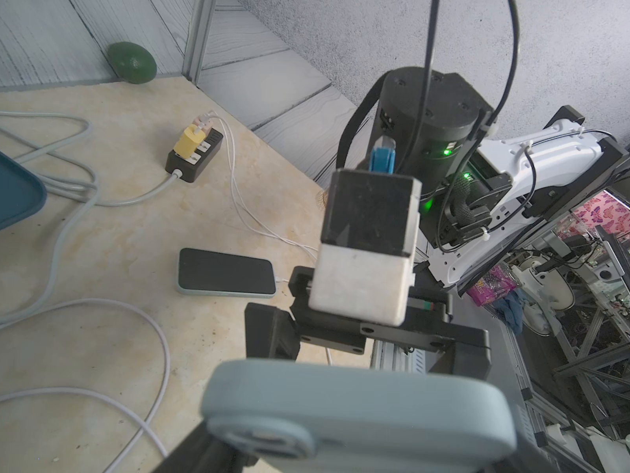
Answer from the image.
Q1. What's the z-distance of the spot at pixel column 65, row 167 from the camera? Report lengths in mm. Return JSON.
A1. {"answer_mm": 416}

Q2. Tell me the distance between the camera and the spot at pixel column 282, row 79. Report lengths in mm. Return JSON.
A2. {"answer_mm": 728}

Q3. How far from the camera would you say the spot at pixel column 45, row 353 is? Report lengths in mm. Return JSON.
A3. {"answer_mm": 287}

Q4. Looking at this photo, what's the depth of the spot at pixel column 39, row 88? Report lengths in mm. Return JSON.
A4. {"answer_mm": 480}

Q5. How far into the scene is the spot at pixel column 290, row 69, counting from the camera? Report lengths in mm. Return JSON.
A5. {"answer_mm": 720}

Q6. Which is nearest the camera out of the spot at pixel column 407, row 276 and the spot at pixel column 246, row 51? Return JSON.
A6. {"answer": "spot at pixel column 407, row 276"}

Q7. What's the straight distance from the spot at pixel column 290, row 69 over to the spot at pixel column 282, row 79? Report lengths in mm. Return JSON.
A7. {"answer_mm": 31}

